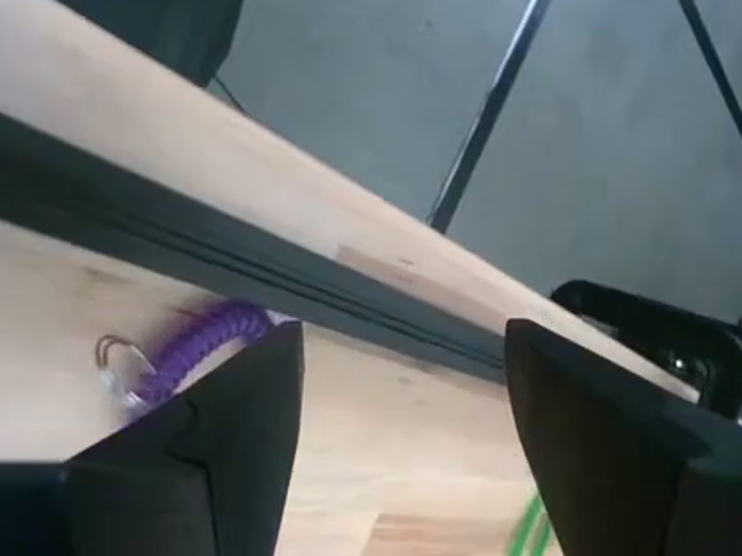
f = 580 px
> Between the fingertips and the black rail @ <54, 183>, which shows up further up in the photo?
the black rail @ <54, 183>
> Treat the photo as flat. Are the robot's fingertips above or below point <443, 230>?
below
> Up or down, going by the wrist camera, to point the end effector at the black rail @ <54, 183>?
up
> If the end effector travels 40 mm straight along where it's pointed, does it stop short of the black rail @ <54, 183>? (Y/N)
N
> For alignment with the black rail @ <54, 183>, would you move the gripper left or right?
left
